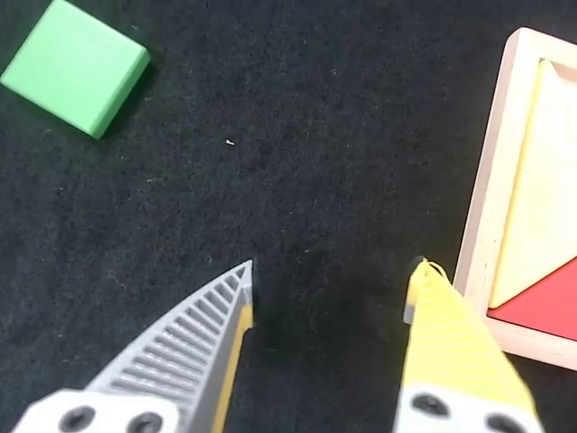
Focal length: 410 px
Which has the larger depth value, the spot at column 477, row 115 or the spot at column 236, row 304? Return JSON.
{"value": "spot at column 477, row 115"}
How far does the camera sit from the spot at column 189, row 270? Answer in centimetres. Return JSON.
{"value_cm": 14.4}
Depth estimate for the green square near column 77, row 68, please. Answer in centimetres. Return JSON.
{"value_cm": 14.1}
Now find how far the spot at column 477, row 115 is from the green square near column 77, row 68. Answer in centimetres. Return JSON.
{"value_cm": 14.8}
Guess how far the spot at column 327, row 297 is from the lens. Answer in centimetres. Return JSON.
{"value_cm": 14.8}
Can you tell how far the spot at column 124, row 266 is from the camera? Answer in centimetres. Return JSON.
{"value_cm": 14.3}
